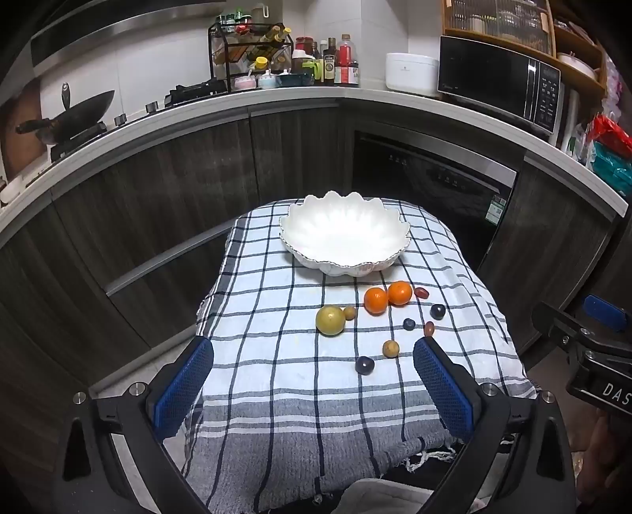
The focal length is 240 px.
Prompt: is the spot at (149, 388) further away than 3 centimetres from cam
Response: yes

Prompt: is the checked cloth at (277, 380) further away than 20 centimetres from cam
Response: yes

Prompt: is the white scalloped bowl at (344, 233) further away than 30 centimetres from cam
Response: yes

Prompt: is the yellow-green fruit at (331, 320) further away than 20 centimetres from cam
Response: yes

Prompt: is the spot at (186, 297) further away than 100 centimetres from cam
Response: no

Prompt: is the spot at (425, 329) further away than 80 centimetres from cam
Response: no

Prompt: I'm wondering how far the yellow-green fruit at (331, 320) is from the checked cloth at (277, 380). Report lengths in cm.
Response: approx. 12.2 centimetres

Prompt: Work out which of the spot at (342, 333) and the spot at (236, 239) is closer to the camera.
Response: the spot at (342, 333)

